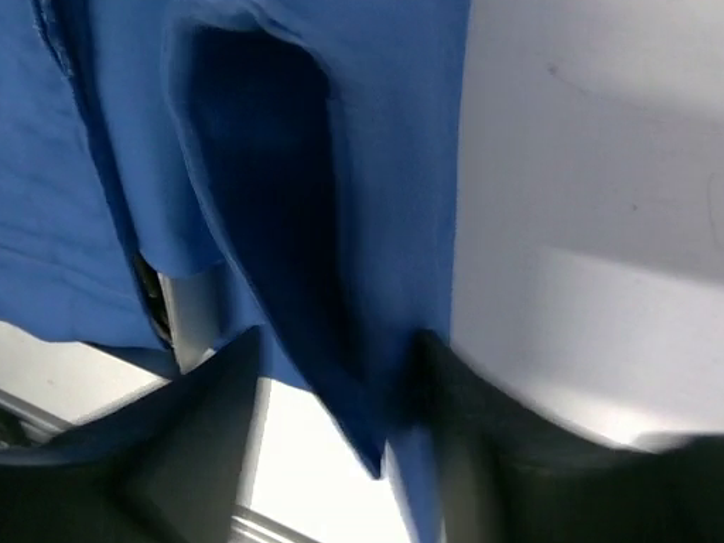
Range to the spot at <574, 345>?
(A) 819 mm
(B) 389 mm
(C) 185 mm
C
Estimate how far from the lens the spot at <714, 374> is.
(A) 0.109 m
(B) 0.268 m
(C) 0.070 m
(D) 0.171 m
D
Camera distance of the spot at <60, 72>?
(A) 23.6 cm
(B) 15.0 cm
B
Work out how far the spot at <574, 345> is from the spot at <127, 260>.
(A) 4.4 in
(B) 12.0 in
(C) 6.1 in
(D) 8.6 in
C
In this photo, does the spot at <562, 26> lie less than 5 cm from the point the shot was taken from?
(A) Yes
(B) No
B
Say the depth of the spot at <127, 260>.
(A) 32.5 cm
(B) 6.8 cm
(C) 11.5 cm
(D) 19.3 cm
D
